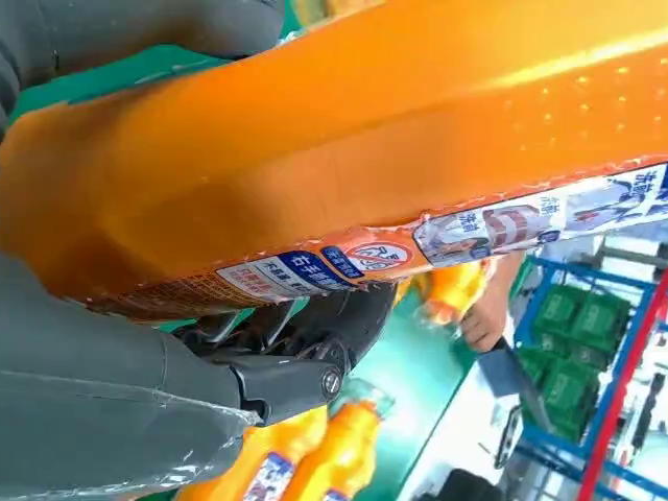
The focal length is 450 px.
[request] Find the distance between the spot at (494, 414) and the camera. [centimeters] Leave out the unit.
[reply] 105.3
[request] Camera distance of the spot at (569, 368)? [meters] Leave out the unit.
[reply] 2.606
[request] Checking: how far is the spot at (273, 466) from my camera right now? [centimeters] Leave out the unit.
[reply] 36.9
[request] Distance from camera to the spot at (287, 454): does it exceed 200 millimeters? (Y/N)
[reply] Y
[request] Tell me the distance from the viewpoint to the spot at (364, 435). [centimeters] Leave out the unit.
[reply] 48.8
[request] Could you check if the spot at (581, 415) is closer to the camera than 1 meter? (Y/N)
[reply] N
